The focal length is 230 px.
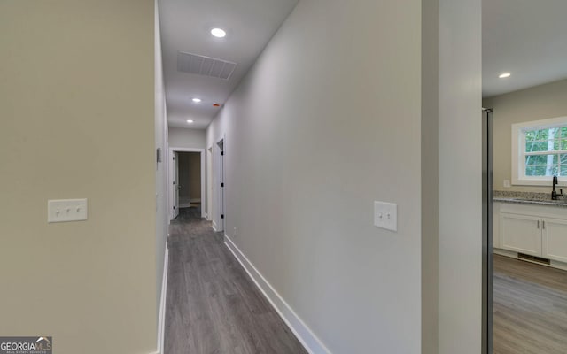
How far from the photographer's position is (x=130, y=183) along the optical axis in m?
1.50

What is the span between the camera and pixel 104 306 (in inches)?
56.5

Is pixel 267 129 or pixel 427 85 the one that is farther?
pixel 267 129

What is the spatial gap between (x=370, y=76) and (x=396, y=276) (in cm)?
101

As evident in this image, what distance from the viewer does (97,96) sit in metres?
1.42

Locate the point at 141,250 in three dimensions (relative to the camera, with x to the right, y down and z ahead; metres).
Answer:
(-0.94, 0.49, 1.52)

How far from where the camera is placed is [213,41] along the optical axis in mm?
2467

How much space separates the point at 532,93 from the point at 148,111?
5.42 meters

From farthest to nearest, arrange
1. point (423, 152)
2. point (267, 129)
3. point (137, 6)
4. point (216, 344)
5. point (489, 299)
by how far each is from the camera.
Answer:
point (267, 129), point (216, 344), point (137, 6), point (489, 299), point (423, 152)

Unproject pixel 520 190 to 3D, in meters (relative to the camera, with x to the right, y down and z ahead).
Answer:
(3.99, 0.23, 3.88)

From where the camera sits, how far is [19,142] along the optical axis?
1.28 m

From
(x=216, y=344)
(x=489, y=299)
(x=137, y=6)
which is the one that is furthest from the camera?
(x=216, y=344)

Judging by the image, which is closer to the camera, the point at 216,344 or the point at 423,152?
the point at 423,152

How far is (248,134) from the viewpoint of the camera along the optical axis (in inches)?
125

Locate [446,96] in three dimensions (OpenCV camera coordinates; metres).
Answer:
(0.74, -0.36, 1.04)

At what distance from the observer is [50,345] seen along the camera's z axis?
133 cm

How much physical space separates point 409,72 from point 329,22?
0.82 meters

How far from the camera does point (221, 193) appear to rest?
5.25m

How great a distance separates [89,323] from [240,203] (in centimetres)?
224

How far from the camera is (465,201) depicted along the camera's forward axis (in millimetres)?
1107

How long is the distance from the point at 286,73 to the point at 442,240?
1.82 m

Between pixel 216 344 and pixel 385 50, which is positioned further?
pixel 216 344

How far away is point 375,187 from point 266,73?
1985 mm
